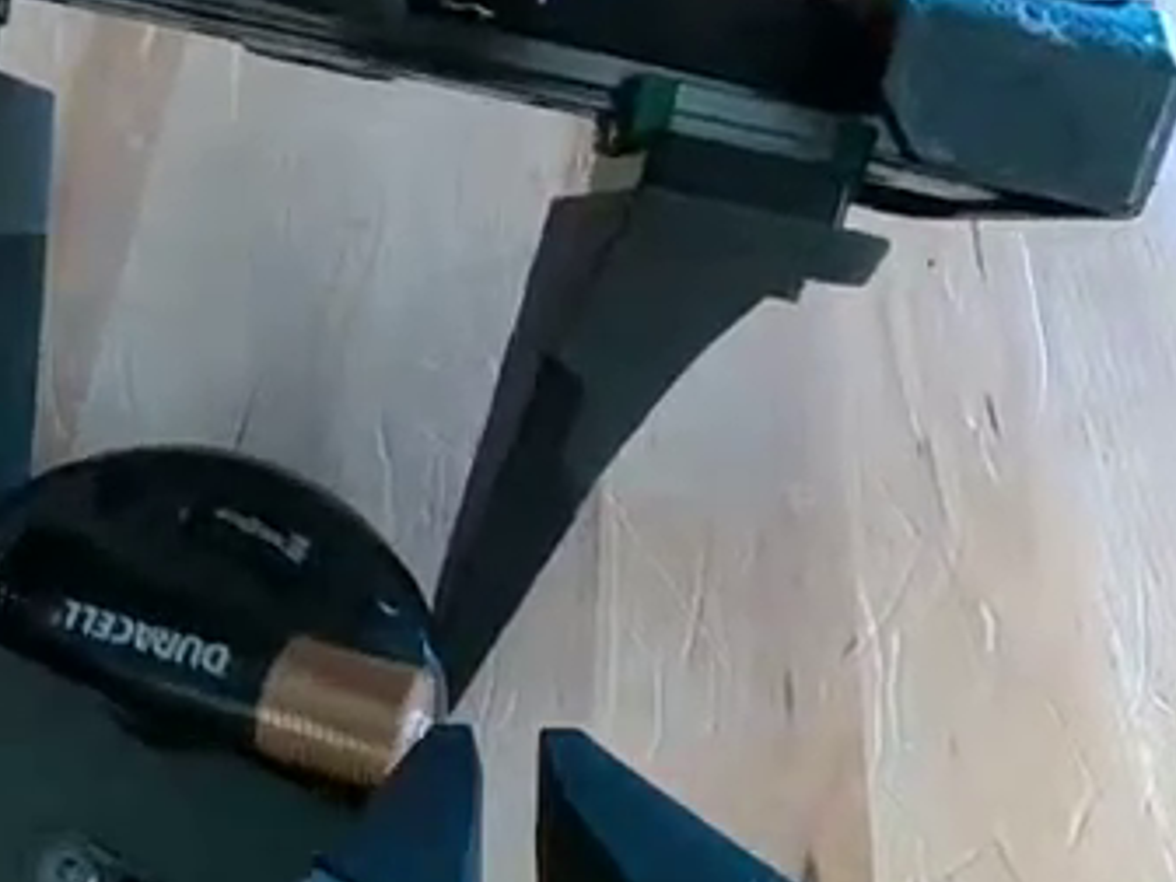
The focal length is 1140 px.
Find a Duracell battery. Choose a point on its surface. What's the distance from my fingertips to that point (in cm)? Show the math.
Where the fingertips would meet: at (533, 780), depth ≈ 10.9 cm
Duracell battery: at (288, 694), depth ≈ 12.6 cm
Ahead = object depth - fingertip depth = 12.6 - 10.9 = 1.7 cm
Right of the fingertips ≈ -2.6 cm
Down from the fingertips ≈ -0.7 cm
Straight-line distance = √(ahead² + right² + down²) = √(1.7² + (-2.6)² + (-0.7)²) = 3.2 cm
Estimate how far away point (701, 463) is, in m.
0.196
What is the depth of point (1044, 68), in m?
0.110
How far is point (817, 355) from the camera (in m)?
0.210
